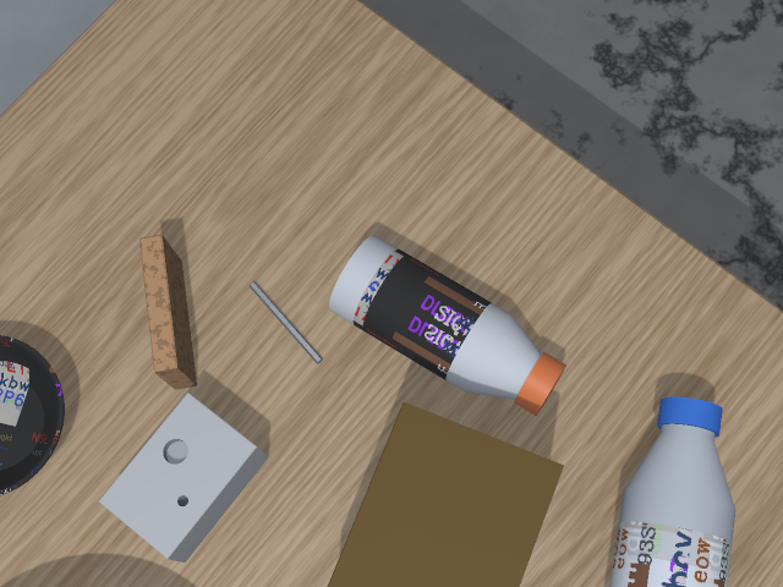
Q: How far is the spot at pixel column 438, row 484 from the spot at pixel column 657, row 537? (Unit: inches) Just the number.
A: 4.4
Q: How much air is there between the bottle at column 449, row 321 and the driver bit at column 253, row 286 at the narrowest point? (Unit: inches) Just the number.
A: 0.9
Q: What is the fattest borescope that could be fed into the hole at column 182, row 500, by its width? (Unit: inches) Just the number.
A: 0.2
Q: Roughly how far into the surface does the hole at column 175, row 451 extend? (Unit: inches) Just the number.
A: 0.3
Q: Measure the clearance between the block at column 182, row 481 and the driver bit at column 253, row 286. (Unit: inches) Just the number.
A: 2.1
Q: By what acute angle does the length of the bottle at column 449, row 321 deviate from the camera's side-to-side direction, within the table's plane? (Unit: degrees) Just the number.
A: 32
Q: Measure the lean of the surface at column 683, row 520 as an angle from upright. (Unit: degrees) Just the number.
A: 87
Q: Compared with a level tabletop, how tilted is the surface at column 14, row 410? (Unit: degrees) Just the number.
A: 0
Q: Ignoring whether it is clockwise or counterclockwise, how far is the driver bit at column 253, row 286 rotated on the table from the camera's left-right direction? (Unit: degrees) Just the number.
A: 49
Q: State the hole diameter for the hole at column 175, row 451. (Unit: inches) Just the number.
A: 0.5
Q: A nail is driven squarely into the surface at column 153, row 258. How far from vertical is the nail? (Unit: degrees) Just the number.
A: 0
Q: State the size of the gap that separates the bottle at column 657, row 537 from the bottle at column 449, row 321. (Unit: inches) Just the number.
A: 1.9
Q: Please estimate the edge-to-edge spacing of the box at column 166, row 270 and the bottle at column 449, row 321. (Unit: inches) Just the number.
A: 3.0
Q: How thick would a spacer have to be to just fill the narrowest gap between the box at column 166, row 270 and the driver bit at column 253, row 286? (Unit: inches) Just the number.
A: 1.4
